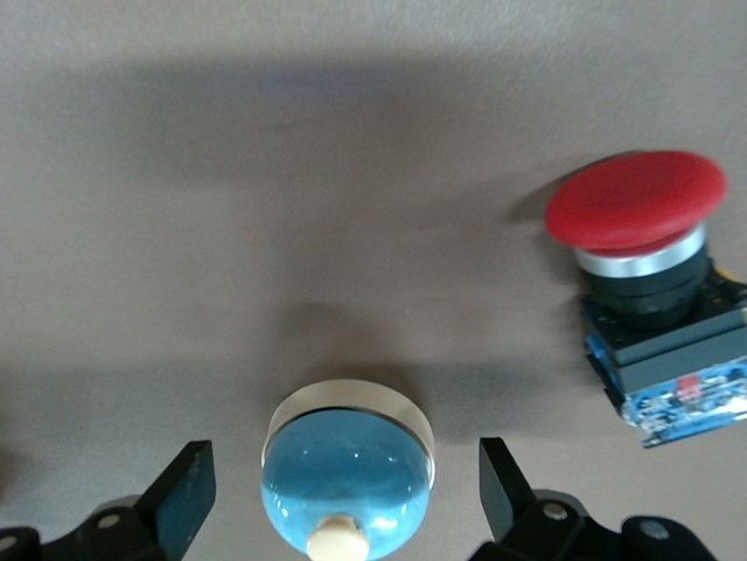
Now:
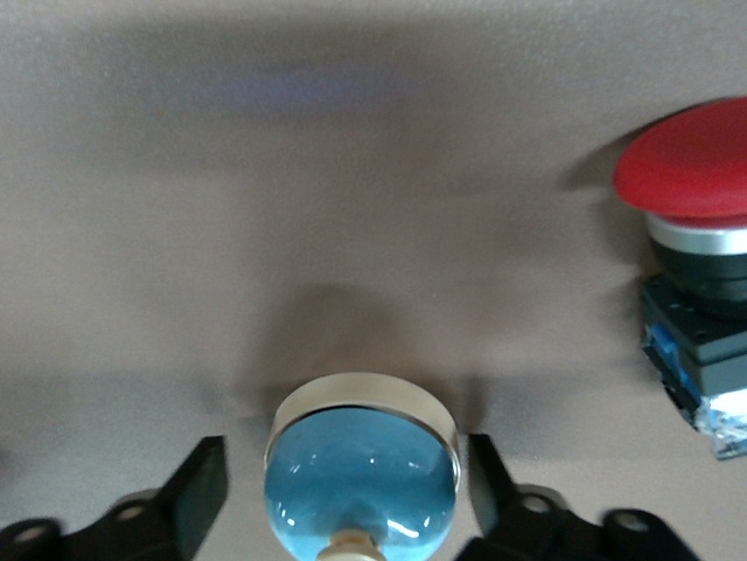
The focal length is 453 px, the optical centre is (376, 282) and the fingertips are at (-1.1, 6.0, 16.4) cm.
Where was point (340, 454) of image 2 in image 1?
[328, 450]
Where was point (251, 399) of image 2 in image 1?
[250, 402]
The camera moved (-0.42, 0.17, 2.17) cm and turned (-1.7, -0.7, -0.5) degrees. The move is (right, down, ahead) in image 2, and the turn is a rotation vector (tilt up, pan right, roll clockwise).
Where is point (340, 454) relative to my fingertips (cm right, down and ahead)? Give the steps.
Match in image 1: (328, 450)
Lens distortion: small
With the camera's turn undone = (328, 450) rotated by (1.7, 0.7, 0.5) degrees = (333, 434)
Shift in y = 434 - 454 = -20 px
Pixels from centre = 434 - 282 = 152 px
Depth = (focal length * move down - pixels from centre * move ahead) / shift = (453 * 0.17 - 152 * 2.17) / (-20) = (77.01 - 329.84) / (-20) = -252.83 / (-20) = 12.6 cm
Right of the camera = (x - centre x) * depth / focal length = (340 - 376) * 12.6 / 453 = -1.0 cm
Down from the camera = (y - centre y) * depth / focal length = (454 - 282) * 12.6 / 453 = 4.8 cm
Offset = (right, down, depth) - fingertips = (-1.0, 4.8, 12.6) - (-1.1, 6.0, 16.4) = (0.1, -1.2, -3.8) cm
Between the fingers? maybe
